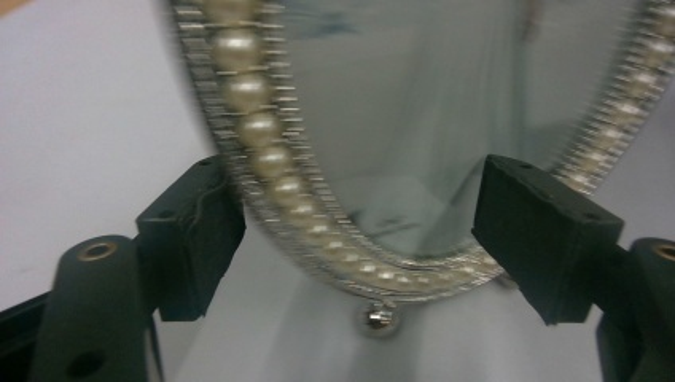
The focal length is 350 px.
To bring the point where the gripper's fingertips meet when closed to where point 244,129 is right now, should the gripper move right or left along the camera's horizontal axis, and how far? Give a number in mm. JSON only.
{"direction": "left", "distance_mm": 24}

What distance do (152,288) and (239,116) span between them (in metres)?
0.040

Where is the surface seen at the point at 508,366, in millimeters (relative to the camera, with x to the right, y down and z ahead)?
(58, 60, 117)

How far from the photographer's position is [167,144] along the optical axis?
0.175 metres

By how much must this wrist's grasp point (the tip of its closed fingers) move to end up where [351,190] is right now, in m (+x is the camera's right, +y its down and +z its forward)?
(-0.001, 0.004, -0.015)

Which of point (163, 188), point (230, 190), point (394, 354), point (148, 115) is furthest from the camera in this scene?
point (148, 115)

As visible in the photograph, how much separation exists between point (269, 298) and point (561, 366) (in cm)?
10.5

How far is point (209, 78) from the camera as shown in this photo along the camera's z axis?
67 mm

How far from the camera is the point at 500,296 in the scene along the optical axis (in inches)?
5.20

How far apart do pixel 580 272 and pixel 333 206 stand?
56 millimetres

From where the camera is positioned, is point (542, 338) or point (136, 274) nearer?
point (136, 274)

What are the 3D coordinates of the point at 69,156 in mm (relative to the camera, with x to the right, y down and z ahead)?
(-132, -17, 168)

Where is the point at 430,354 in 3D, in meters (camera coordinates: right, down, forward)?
(0.032, 0.056, 0.119)

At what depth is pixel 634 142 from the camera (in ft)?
0.605

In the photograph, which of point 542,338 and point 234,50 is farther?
point 542,338

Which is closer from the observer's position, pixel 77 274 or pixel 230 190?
pixel 77 274

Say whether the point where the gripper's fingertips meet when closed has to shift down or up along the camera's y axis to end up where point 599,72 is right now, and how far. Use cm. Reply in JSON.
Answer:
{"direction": "up", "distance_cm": 3.3}

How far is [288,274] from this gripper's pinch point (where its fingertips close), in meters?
0.052

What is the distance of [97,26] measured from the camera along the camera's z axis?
241mm

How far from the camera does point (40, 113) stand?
186 mm

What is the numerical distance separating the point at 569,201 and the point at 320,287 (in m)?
0.088

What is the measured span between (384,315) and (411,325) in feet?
0.039

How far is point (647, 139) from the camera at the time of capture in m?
0.186

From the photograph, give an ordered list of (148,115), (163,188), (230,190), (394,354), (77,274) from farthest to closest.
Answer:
(148,115) > (163,188) > (394,354) > (230,190) > (77,274)

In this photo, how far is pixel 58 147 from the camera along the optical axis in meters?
0.172

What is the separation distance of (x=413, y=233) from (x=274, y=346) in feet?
0.207

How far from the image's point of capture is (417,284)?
0.337 ft
